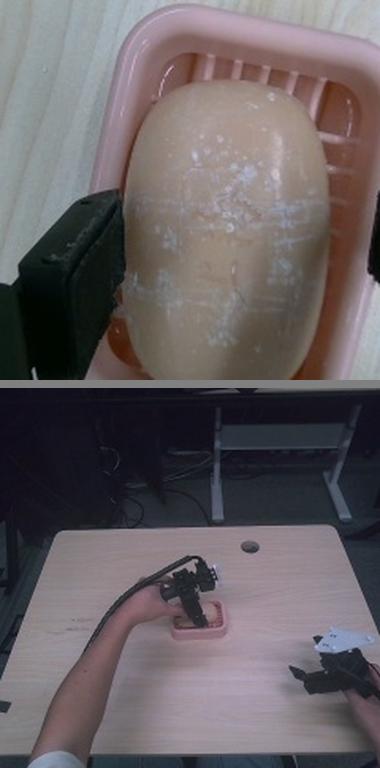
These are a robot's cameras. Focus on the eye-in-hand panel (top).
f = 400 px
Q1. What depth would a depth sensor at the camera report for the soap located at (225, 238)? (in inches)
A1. 3.9 inches

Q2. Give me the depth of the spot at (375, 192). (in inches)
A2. 4.5 inches

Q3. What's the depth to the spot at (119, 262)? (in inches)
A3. 3.6 inches

